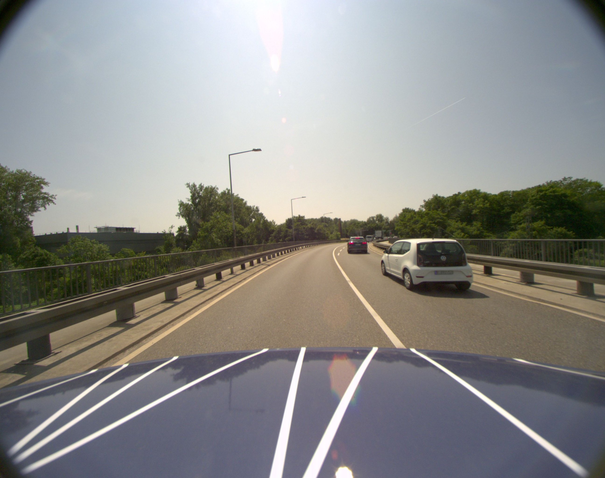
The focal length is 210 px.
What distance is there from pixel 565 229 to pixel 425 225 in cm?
3694

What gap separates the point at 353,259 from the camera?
16.2 m

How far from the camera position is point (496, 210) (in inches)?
2888

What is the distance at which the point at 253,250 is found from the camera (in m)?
20.2

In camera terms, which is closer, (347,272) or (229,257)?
(347,272)

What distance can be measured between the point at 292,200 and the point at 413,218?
5002 centimetres

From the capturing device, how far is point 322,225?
64842 millimetres

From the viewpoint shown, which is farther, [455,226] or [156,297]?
[455,226]

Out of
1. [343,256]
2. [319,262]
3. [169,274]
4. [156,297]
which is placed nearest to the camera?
[156,297]

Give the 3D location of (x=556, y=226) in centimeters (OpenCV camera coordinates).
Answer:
(7237, -422, 6081)

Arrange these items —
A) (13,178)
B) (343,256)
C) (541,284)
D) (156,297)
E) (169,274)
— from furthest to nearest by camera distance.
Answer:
(13,178) > (343,256) > (169,274) > (541,284) > (156,297)

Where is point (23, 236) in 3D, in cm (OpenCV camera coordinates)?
(-8476, -151, 6420)

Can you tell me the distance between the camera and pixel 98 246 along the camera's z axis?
47.8 meters

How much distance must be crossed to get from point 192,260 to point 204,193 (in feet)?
253

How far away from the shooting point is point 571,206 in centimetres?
6103

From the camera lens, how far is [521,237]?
51.3m

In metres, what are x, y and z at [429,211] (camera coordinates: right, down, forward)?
(41.23, -9.68, 69.76)

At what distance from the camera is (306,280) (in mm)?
8644

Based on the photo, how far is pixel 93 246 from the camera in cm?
4787

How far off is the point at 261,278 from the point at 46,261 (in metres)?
69.2

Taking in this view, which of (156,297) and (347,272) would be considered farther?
(347,272)

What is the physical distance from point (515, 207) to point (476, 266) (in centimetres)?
9211

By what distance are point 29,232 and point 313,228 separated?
88.2m
